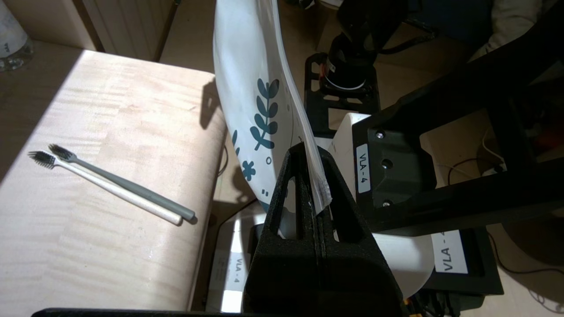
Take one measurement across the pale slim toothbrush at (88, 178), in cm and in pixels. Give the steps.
Real span ≈ 17.9 cm
Edge pixels: (29, 152), (181, 219)
Span in pixels = √((181 − 29)² + (219 − 152)²) = 166 px
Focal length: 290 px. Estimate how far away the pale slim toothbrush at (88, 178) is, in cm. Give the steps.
Distance from the camera = focal length × real span / span in pixels = 290 × 17.9 / 166 = 31.3 cm
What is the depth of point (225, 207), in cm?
103.8
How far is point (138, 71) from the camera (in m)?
0.396
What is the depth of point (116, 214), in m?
0.303
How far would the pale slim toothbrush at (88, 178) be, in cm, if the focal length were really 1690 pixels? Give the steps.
Distance from the camera = focal length × real span / span in pixels = 1690 × 17.9 / 166 = 182.2 cm
